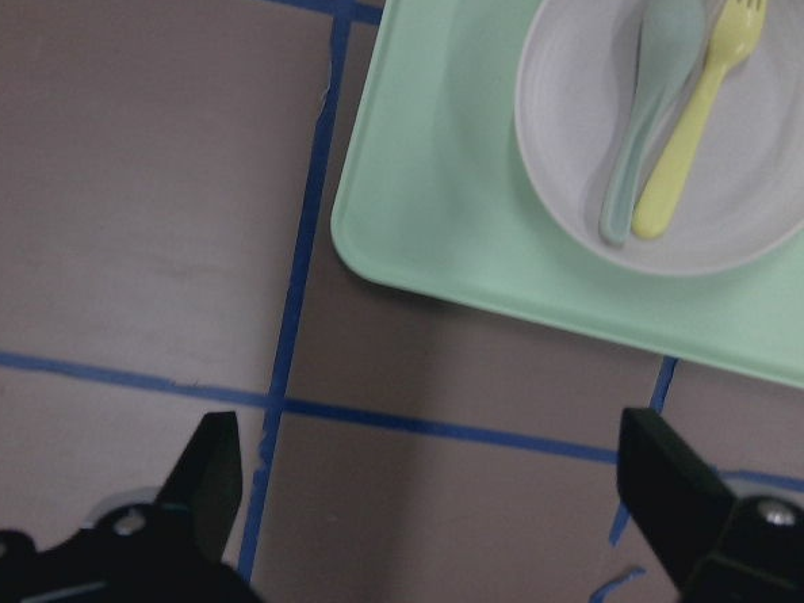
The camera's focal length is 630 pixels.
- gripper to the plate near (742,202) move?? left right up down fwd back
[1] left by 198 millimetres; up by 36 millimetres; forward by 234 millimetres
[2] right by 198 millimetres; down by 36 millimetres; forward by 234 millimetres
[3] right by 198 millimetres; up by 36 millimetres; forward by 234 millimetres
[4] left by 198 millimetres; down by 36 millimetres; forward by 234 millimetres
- [3]
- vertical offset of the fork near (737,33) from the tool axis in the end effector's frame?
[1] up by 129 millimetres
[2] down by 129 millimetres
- [1]
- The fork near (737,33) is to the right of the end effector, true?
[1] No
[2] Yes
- [2]
